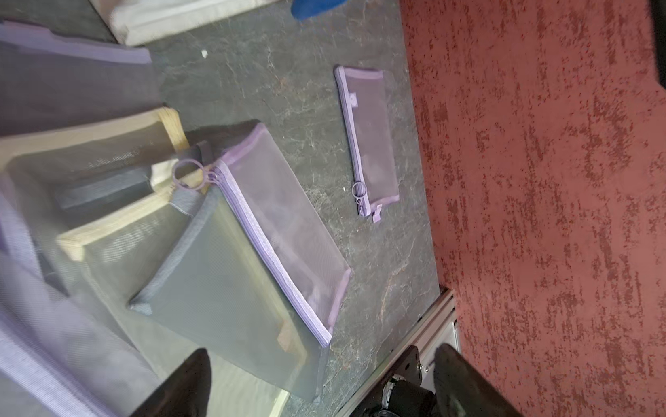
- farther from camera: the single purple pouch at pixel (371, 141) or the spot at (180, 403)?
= single purple pouch at pixel (371, 141)
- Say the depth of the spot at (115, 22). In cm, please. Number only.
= 19.9
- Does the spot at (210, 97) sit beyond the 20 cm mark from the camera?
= Yes
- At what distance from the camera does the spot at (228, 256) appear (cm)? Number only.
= 25.9
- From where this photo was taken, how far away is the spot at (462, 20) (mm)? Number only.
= 562
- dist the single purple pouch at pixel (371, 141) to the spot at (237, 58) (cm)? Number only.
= 23.8
